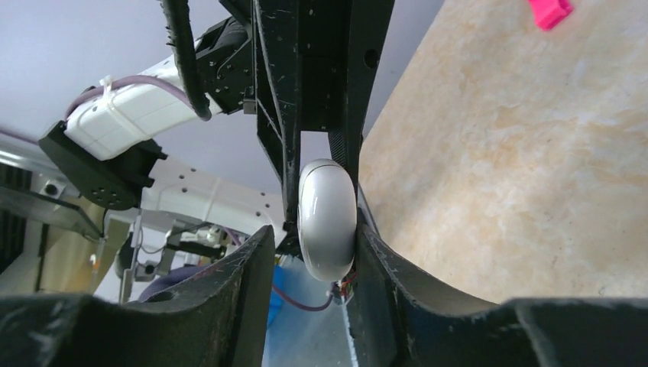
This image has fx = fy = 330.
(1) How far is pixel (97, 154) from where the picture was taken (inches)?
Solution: Pixel (97, 154) sits about 14.3 inches away.
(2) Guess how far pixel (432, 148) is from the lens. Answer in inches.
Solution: Approximately 18.8 inches.
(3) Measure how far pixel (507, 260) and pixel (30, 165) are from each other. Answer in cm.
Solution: 91.1 centimetres
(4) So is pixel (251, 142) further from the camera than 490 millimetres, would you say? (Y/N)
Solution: Y.
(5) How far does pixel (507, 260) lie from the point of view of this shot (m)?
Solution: The camera is 0.305 metres from pixel (507, 260).
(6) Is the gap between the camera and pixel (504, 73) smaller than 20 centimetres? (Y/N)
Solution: N.
